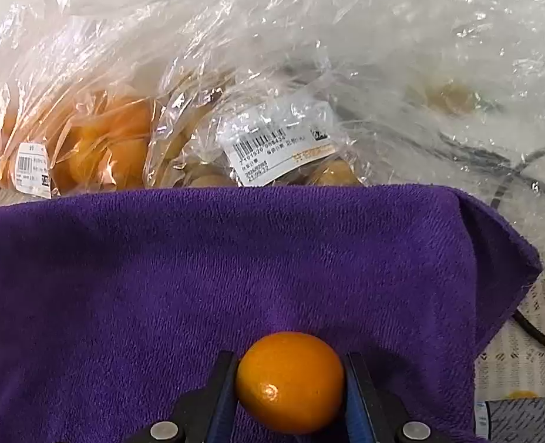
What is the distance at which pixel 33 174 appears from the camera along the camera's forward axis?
0.701ft

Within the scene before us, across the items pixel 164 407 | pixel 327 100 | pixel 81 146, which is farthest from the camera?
pixel 81 146

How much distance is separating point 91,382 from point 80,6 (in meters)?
0.222

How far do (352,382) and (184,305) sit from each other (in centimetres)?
8.2

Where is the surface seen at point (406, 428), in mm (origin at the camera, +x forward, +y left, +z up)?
(70, -31, -47)

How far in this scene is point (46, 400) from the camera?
0.428 ft

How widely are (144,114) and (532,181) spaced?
0.229m

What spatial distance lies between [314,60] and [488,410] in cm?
17.3

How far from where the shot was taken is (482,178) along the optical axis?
0.161 m

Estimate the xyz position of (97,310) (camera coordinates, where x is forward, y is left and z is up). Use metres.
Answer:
(0.156, 0.085, -0.040)

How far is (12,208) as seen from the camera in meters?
0.172

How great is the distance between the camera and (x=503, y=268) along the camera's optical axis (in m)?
0.121

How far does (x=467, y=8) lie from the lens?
0.444 ft

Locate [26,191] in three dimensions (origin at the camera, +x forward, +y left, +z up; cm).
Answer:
(22.1, 18.1, 2.8)

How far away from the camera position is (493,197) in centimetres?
15.5

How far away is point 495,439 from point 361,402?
0.067 meters

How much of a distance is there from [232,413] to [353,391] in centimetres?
3.6

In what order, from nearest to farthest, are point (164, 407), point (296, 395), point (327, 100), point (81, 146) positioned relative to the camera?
point (296, 395) < point (164, 407) < point (327, 100) < point (81, 146)

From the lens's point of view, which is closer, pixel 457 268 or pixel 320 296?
pixel 457 268

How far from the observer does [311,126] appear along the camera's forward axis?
155 mm

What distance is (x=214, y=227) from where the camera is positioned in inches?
5.78

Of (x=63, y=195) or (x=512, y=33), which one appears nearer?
(x=512, y=33)

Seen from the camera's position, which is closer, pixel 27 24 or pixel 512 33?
pixel 512 33
